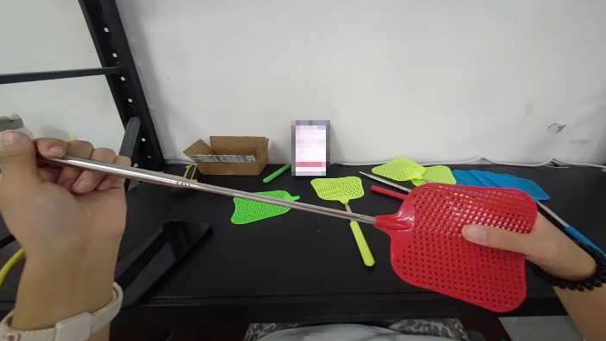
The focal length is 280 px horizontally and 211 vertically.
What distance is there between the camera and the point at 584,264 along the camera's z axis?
7.58 inches

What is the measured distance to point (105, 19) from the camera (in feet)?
1.68

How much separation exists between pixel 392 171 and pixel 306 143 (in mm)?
218

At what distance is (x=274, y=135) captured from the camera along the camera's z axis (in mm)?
672

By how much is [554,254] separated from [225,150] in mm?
669

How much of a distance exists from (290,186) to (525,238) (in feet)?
1.50

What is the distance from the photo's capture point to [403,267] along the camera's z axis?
195 millimetres

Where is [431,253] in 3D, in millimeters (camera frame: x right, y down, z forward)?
(89, 74, 193)

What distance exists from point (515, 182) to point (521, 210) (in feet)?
1.51

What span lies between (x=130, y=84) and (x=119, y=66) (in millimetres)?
56

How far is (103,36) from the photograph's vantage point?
1.774 ft

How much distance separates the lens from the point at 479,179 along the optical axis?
56.1 centimetres

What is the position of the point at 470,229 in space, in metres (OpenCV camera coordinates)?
(0.114, 0.054, 0.184)

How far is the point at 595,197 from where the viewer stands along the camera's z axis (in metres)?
0.57

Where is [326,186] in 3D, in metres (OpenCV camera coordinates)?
(0.050, 0.041, 0.574)

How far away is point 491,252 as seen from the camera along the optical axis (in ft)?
0.63

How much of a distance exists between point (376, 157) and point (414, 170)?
110 mm

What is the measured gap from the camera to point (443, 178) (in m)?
0.57
